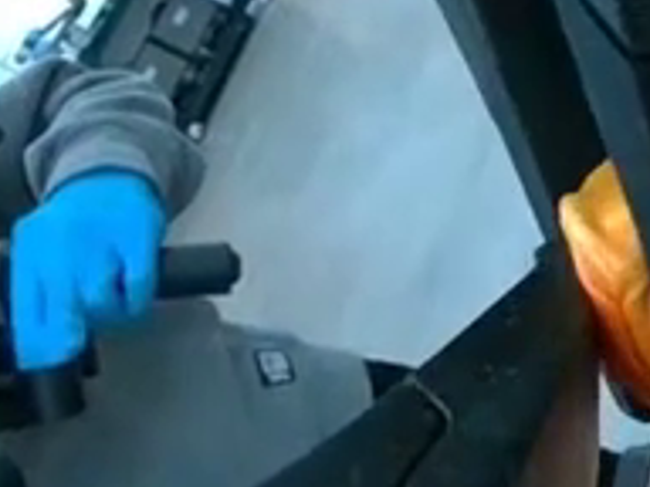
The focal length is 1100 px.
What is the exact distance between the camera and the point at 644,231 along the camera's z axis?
88mm

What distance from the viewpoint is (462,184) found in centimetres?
311.1

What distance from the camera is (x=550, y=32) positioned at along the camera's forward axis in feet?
0.365

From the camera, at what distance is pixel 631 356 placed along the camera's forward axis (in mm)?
95

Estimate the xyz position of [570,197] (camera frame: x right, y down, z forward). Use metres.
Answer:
(0.023, -0.004, 0.102)

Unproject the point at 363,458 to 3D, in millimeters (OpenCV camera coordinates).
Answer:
(3, 12, 67)

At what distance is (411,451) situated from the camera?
6.8 centimetres

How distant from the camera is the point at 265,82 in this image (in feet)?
17.466

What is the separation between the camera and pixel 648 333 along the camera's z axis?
93mm

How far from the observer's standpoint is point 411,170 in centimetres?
352.9

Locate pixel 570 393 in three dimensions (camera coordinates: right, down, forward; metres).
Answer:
(0.018, 0.011, 0.079)

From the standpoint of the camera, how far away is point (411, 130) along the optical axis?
3.714 metres
